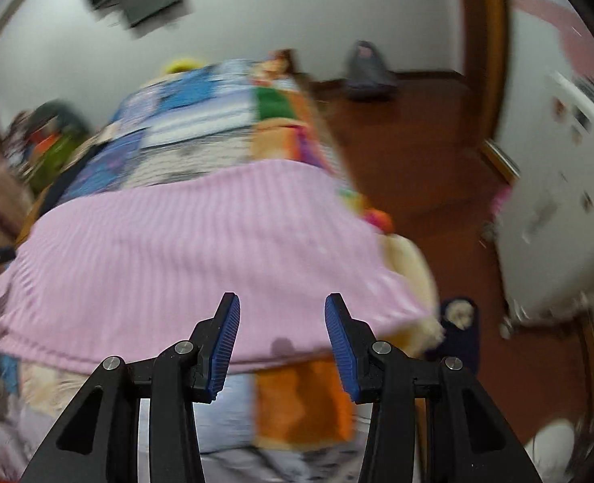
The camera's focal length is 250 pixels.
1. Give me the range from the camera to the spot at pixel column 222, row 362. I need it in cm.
7.8
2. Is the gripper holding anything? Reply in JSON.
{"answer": "no"}
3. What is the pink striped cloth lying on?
A bed with a patchwork cover
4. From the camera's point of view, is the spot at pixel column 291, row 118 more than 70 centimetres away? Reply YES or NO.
NO
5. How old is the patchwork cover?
I can't tell its age from the photo.
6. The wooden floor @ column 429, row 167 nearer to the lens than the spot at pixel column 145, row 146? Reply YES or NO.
NO
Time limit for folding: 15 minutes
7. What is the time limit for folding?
15 minutes
